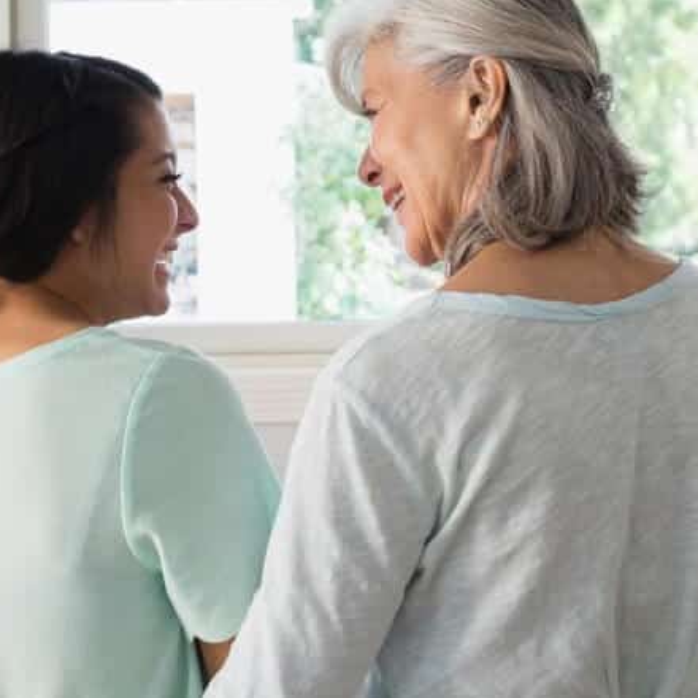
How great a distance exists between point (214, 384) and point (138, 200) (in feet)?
0.54

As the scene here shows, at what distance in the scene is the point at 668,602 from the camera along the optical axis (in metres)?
0.98

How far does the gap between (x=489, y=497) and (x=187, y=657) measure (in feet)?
0.91

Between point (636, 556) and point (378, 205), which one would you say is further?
point (378, 205)

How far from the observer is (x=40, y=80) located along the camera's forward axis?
3.60ft

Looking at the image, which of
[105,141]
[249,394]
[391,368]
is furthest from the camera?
[249,394]

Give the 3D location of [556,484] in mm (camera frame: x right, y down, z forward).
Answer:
(122, 80, 926)

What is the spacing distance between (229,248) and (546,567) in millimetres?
1397

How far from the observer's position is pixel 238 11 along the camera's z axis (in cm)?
225

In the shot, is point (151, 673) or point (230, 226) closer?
point (151, 673)

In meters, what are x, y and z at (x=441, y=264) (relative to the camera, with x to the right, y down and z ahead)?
(0.07, -0.06, 1.10)

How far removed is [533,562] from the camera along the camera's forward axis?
36.8 inches

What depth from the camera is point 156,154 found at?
44.9 inches

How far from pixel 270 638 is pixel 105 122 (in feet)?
1.30

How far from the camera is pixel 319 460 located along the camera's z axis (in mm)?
927

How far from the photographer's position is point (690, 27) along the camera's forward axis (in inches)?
88.9

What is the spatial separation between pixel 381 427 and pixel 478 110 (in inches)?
8.9

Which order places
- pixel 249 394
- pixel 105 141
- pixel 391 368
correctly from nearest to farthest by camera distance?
pixel 391 368, pixel 105 141, pixel 249 394

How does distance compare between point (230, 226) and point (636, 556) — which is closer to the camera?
point (636, 556)

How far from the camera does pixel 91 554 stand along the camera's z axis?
101 cm

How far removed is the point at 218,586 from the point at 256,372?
1.16 m

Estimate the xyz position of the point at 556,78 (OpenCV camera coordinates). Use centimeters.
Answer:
(13, -17, 100)

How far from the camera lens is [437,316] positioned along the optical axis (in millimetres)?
928
